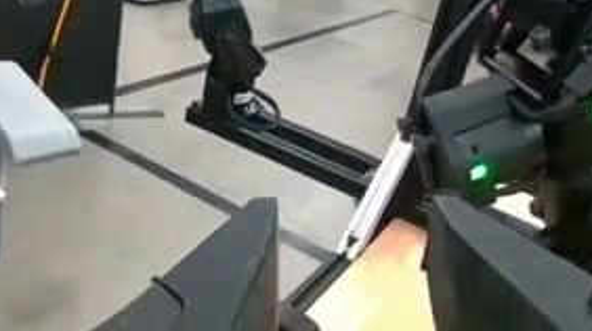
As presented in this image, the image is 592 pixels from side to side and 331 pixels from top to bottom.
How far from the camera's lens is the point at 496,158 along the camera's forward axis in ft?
1.31

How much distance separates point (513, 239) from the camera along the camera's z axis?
88 millimetres

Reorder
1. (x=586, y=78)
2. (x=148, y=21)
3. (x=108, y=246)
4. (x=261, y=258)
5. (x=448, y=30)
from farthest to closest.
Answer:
(x=148, y=21)
(x=108, y=246)
(x=448, y=30)
(x=586, y=78)
(x=261, y=258)

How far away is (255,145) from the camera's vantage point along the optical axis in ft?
2.46

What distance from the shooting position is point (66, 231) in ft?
5.99

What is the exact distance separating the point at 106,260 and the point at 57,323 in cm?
24.8

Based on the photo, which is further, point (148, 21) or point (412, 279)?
point (148, 21)

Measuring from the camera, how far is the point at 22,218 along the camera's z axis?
183.8 centimetres

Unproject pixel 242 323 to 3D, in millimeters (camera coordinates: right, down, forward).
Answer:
(-5, 16, 70)

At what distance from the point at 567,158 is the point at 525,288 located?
371 mm

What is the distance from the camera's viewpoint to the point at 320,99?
2946 millimetres

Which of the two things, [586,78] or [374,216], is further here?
[374,216]

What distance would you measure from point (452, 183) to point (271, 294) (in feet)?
1.08

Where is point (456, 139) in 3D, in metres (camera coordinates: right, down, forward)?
(0.095, -0.016, 0.400)

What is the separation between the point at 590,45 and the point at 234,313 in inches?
14.00

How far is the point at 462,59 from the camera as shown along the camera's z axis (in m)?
0.62

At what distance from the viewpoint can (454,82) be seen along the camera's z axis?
63.3 centimetres

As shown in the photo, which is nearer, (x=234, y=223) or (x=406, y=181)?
(x=234, y=223)

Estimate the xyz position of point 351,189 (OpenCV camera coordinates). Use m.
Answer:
(0.058, 0.024, 0.713)

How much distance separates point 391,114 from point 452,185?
259.8 cm

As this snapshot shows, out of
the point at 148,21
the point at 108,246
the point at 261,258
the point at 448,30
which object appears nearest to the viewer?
the point at 261,258

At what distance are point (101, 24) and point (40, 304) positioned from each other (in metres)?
1.19

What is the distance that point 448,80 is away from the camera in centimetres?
63.1
